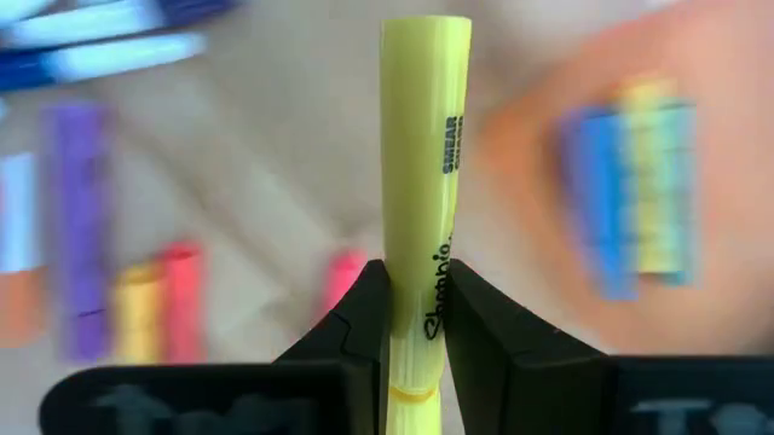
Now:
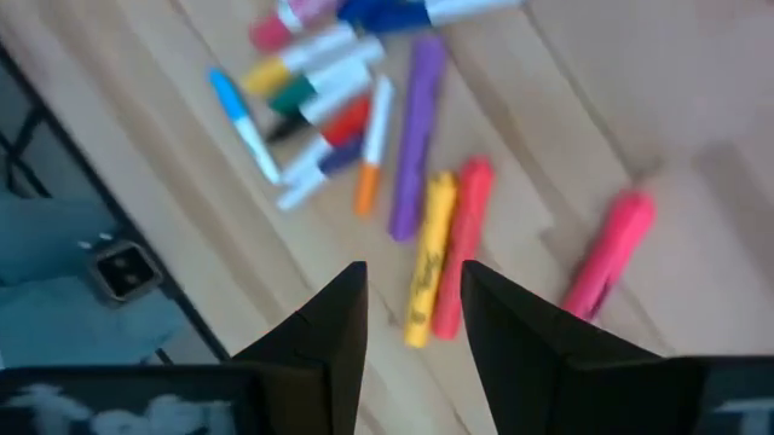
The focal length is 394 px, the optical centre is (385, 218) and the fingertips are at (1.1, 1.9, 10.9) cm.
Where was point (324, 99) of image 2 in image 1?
out of view
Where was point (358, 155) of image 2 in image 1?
out of view
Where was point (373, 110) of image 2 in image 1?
[5, 200]
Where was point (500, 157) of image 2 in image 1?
[205, 235]
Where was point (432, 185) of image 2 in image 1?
[122, 282]
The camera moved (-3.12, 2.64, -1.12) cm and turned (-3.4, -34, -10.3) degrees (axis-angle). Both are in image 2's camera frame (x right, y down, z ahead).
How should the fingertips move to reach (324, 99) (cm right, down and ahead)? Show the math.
Match in image 1: out of view, so can't triangulate
Depth by eye ≈ 25.0 cm
Right of the camera = (x - centre x) · depth / focal length = (324 - 385) · 25.0 / 394 = -3.9 cm
Down from the camera = (y - centre y) · depth / focal length = (99 - 218) · 25.0 / 394 = -7.6 cm
Offset = (right, down, depth) - fingertips = (-3.9, -7.6, 25.0) - (1.1, 1.9, 10.9) = (-5.0, -9.5, 14.1) cm
Between the fingers? no
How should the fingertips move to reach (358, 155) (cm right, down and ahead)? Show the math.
Match in image 1: out of view, so can't triangulate
Depth by eye ≈ 25.7 cm
Right of the camera = (x - centre x) · depth / focal length = (358 - 385) · 25.7 / 394 = -1.8 cm
Down from the camera = (y - centre y) · depth / focal length = (155 - 218) · 25.7 / 394 = -4.1 cm
Offset = (right, down, depth) - fingertips = (-1.8, -4.1, 25.7) - (1.1, 1.9, 10.9) = (-2.9, -6.0, 14.8) cm
Between the fingers? no
